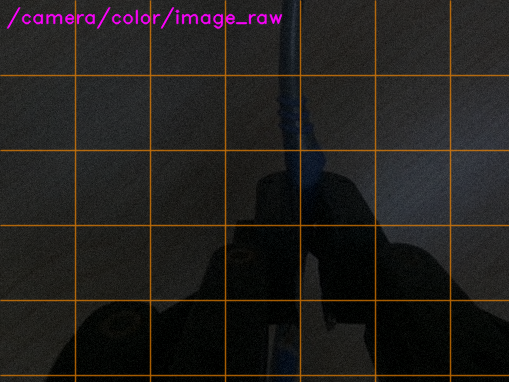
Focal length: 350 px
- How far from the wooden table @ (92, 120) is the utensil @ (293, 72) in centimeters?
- 10.1cm
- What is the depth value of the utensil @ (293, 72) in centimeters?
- 8.8cm
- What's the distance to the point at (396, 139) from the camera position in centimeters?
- 14.7cm
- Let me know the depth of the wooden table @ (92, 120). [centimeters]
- 15.0cm
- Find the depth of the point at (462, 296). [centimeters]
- 5.9cm
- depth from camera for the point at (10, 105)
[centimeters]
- 15.1cm
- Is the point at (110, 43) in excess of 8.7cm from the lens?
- yes
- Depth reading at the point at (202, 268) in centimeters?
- 15.4cm
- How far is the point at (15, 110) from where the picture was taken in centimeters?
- 15.1cm
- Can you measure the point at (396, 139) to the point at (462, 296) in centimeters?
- 10.0cm
